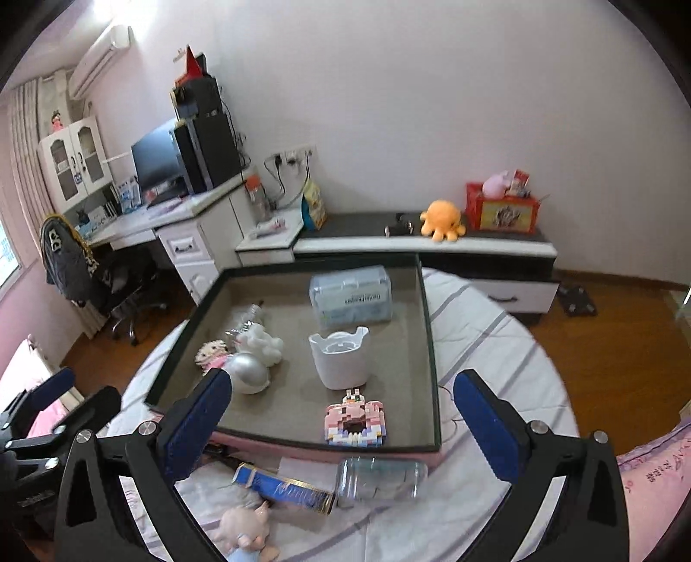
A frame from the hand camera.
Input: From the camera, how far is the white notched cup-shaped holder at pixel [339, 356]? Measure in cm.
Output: About 23.1 centimetres from the camera.
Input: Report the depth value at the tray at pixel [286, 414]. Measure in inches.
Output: Looks like 9.5 inches.
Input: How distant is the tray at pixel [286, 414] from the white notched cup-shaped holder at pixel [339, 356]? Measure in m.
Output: It comes to 0.084 metres.
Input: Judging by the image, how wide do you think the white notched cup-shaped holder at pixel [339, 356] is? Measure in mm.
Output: Close to 49 millimetres.
